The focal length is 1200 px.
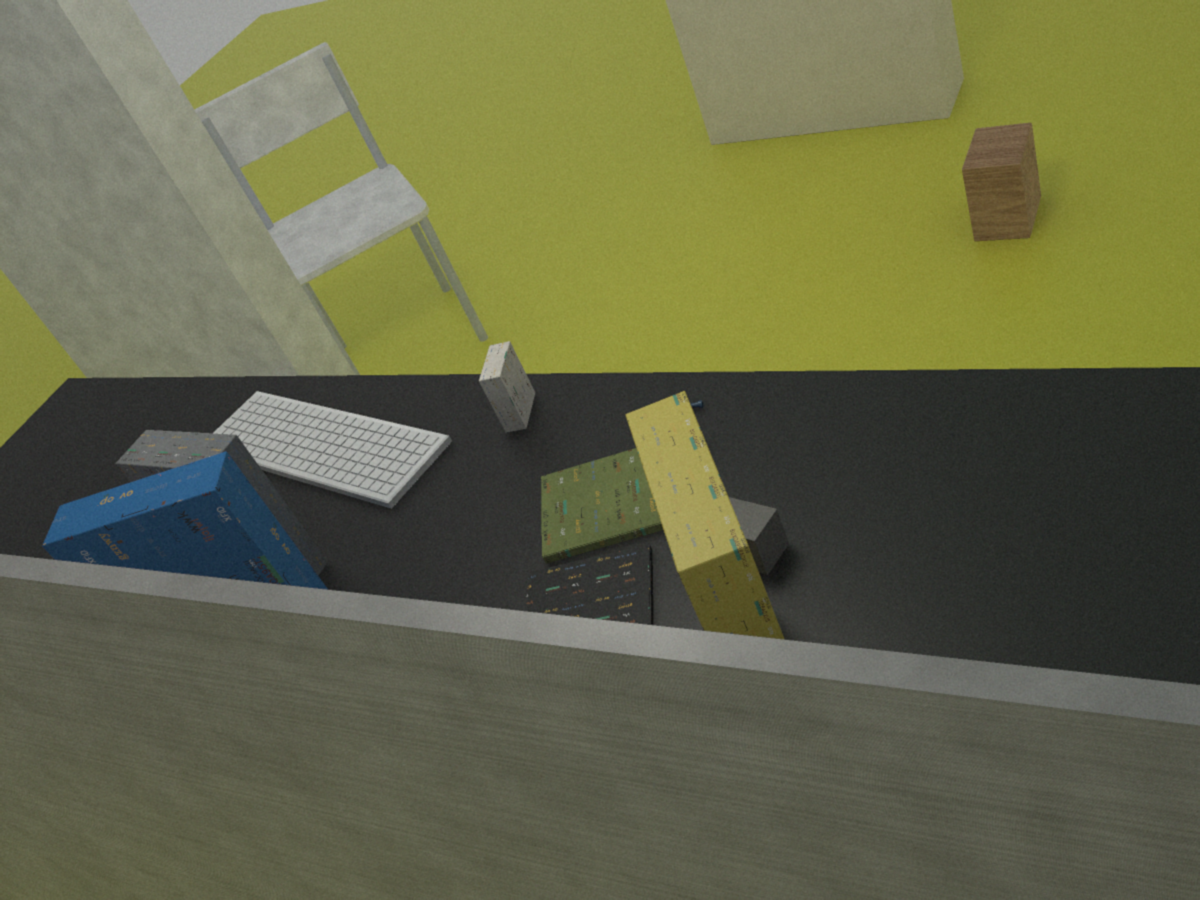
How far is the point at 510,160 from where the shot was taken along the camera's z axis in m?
4.408

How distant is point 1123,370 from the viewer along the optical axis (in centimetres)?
128.9

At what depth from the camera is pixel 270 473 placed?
1715 mm

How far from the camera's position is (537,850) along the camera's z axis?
86.8cm

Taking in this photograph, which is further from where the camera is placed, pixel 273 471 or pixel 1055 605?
pixel 273 471

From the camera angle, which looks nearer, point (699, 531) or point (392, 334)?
point (699, 531)

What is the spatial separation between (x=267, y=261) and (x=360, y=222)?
24.58 inches

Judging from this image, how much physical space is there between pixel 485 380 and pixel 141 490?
0.468 metres

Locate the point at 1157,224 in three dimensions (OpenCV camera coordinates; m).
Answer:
(1.343, -0.543, 2.883)

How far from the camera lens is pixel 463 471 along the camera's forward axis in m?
1.561

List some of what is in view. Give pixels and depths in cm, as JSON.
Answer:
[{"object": "box", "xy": [507, 386], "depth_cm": 154.5}]

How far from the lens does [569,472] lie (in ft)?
4.809

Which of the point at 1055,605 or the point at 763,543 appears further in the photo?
the point at 763,543

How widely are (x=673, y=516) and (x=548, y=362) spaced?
2.445m

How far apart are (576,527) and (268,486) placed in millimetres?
373

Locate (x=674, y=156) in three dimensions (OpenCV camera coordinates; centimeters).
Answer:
(24.8, -97.8, 399.0)

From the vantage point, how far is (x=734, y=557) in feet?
2.889

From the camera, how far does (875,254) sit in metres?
3.189
